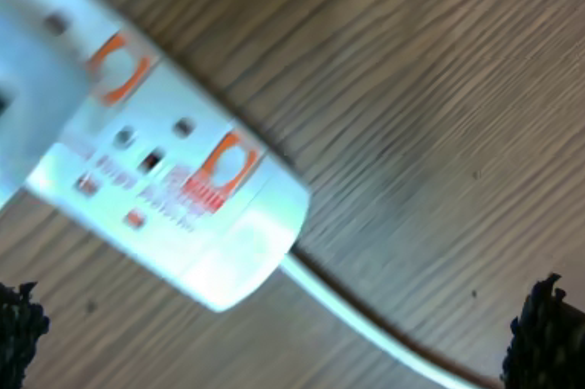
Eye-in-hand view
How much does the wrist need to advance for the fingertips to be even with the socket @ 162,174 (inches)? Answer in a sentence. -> Ignoring sideways offset, the socket @ 162,174 is ahead of the fingertips along the gripper's pointing direction by 3.5 inches.
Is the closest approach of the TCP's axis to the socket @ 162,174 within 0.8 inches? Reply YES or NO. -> NO.
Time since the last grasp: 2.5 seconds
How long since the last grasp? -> It has been 2.5 seconds since the last grasp.
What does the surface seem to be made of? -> It seems to be made of wood or a wood-look material.
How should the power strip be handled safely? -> Grip it by its plastic casing, keep it dry and don't pull on the cord.
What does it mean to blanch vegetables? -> Boil briefly, then cool in ice water
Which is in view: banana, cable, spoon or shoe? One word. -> Cable
